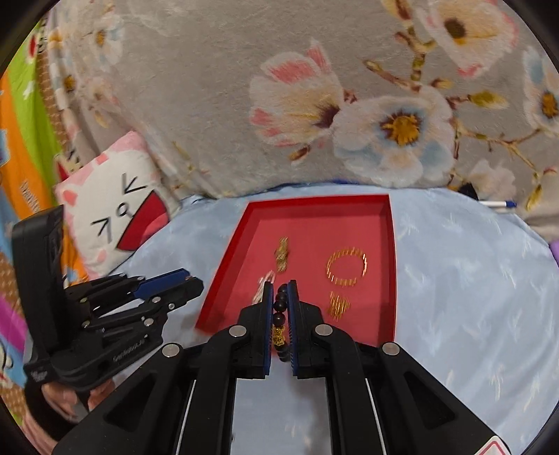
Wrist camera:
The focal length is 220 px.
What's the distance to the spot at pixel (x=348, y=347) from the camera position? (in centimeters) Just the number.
6.3
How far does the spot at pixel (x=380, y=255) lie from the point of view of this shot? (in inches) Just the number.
11.3
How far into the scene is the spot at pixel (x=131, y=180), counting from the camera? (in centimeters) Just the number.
46.7
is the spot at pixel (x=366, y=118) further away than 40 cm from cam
Nope.
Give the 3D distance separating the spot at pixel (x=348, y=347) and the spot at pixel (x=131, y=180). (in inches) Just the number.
24.3
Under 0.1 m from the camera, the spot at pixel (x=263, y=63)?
Nope.
